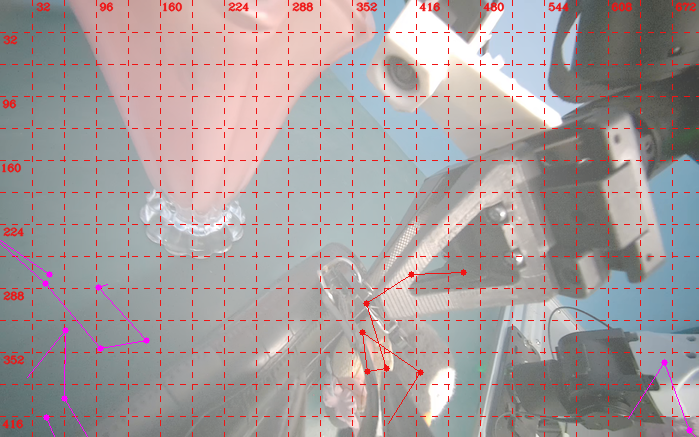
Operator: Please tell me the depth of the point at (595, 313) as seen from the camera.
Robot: around 513 mm
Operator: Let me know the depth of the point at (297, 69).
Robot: around 108 mm
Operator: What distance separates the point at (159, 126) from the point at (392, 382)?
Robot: around 149 mm
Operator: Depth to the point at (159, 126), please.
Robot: around 122 mm
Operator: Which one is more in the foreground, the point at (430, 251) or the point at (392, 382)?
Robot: the point at (392, 382)
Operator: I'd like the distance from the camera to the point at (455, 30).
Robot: around 97 mm
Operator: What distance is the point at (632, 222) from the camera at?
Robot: around 91 mm
